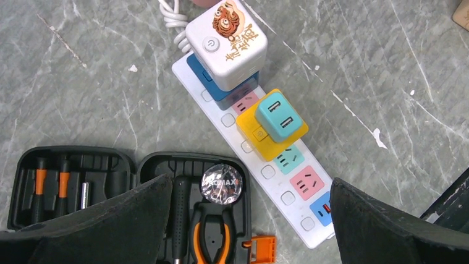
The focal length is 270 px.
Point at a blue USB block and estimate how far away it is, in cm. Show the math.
Location: (277, 117)
Opposite edges: (264, 100), (291, 134)
Size in pixels = sqrt((291 - 264)^2 + (134 - 100)^2) = 43 px
Actual size ≈ 4.0 cm
Depth = focal length * actual size / size in pixels = 270 * 4.0 / 43 = 25.1 cm
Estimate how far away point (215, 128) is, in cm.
37.4
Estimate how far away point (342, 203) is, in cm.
12.6
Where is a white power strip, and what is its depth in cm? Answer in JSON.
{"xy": [306, 180], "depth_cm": 34.3}
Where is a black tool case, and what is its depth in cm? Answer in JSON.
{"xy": [102, 166], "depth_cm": 35.1}
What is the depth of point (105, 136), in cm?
36.8
